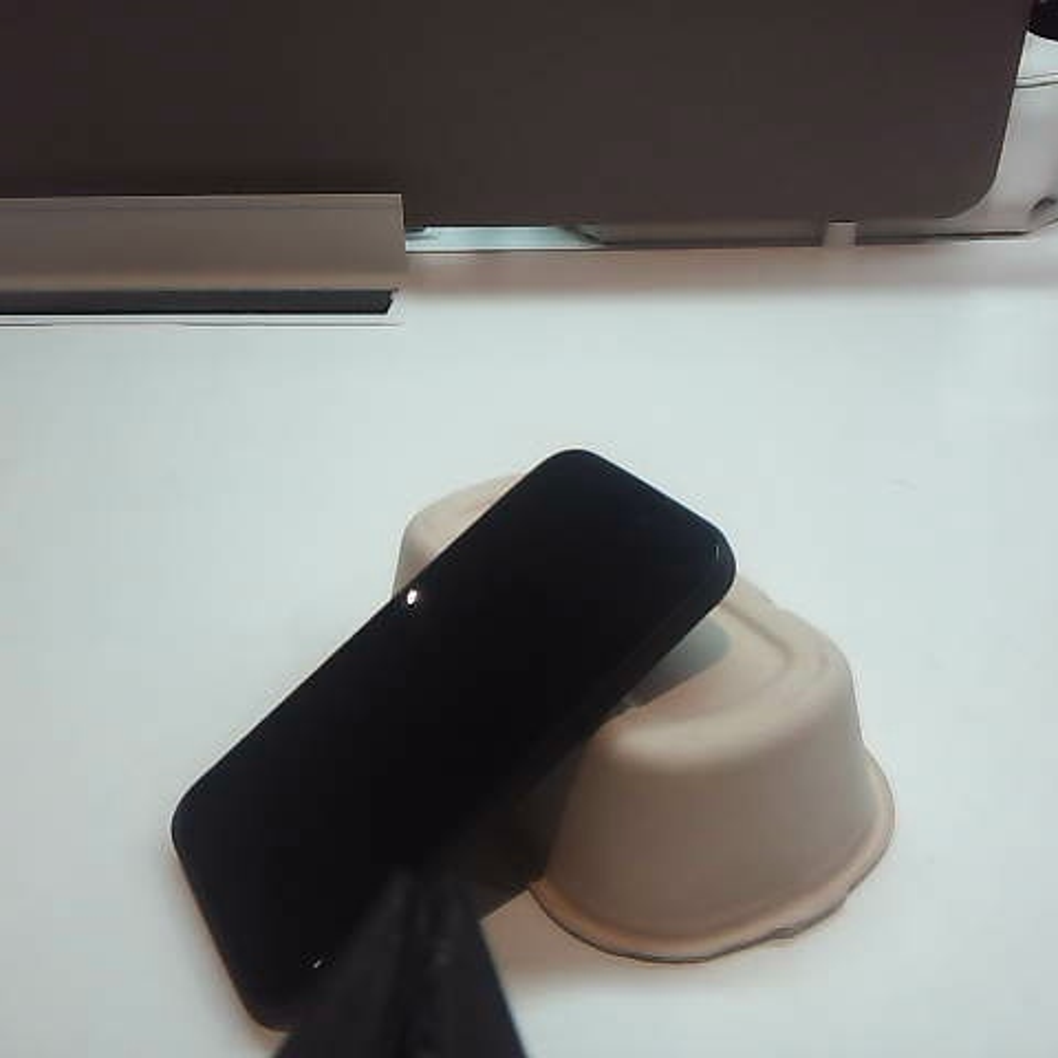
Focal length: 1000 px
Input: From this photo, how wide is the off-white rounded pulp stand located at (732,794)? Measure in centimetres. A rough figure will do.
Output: 10 centimetres.
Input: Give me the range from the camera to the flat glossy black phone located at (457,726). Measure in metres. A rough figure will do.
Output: 0.25 metres.
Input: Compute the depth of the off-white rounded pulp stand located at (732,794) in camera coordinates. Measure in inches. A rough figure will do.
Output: 10 inches.
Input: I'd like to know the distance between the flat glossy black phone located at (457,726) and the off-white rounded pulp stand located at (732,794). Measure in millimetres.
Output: 70 millimetres.
